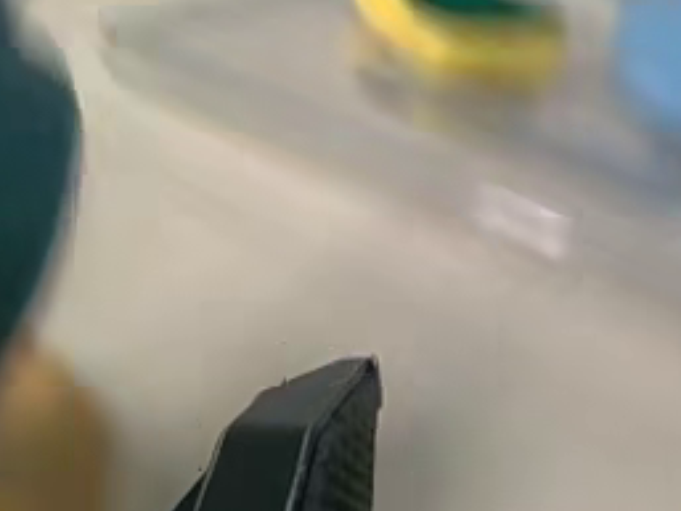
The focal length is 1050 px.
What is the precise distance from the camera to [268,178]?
0.37m

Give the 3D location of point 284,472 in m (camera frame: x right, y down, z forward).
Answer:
(-0.004, 0.015, 0.073)

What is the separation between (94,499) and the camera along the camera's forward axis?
0.24 metres

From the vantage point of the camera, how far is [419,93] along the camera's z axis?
427 millimetres

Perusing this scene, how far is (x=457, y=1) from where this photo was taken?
0.44 metres

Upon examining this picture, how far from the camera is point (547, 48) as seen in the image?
1.415ft

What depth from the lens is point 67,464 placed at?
235 mm

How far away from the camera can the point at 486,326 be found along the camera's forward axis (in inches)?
12.31

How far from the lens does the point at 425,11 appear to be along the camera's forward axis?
428mm

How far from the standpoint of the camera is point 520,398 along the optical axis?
0.28 meters
